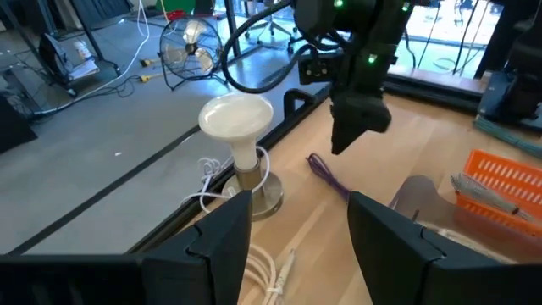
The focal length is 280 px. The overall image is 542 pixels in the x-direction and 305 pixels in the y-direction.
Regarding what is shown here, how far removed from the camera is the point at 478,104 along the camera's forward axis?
57.8cm

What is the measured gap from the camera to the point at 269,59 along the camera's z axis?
299.0 centimetres

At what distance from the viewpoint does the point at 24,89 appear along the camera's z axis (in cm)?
241.4

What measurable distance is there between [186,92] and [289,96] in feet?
6.997

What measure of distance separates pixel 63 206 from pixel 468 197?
1.980 meters

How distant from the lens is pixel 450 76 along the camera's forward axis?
0.679 m

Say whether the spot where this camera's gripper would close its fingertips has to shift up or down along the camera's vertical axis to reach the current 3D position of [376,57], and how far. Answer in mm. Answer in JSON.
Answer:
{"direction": "up", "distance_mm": 133}

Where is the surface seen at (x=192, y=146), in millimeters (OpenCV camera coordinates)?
(-577, -65, 1953)

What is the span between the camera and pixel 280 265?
0.363m

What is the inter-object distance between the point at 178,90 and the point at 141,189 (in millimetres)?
1252

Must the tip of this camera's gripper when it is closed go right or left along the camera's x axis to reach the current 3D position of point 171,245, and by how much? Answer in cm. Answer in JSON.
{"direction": "left", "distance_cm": 3.4}

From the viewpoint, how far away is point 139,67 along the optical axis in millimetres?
3024

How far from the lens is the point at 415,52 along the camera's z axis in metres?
2.662

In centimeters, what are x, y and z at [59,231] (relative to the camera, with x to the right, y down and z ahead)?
(-116.3, 41.5, 147.4)

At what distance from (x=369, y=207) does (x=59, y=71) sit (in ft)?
11.194

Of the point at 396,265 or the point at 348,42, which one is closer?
the point at 396,265

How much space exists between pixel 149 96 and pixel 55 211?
1.315 metres

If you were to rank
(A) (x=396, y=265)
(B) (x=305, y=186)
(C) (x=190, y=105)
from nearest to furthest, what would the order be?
(A) (x=396, y=265)
(B) (x=305, y=186)
(C) (x=190, y=105)

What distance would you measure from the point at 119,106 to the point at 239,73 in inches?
45.62

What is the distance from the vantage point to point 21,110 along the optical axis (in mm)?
2302

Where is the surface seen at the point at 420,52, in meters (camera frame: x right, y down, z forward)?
(1.435, -1.000, 2.657)

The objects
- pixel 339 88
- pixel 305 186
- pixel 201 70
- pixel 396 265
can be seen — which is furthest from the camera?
pixel 201 70

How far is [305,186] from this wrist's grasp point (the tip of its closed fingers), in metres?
0.358

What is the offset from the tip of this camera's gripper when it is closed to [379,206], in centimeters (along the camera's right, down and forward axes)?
(2.5, -0.2, -1.9)

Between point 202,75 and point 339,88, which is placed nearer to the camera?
point 339,88

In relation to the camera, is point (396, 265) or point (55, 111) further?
point (55, 111)

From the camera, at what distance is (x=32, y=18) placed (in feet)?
10.534
